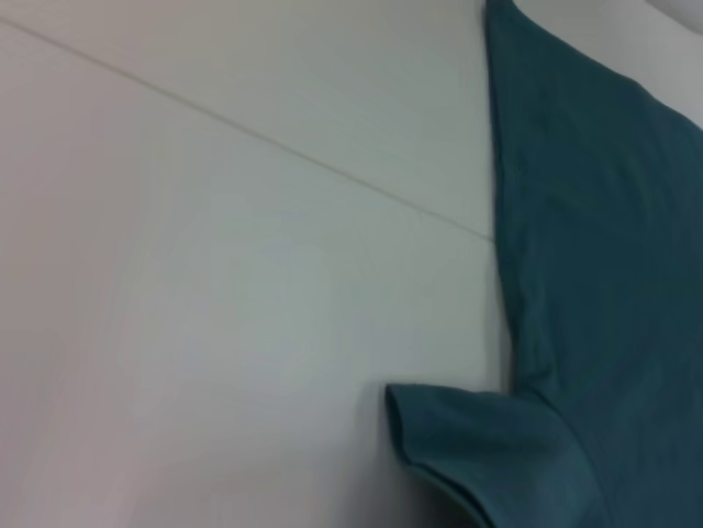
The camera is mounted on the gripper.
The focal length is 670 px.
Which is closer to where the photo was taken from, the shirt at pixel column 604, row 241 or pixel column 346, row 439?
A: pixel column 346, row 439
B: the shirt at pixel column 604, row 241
A: pixel column 346, row 439
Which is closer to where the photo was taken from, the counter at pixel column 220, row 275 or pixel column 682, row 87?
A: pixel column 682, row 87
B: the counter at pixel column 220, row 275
B: the counter at pixel column 220, row 275
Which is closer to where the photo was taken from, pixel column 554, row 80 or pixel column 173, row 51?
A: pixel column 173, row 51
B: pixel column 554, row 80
A: pixel column 173, row 51
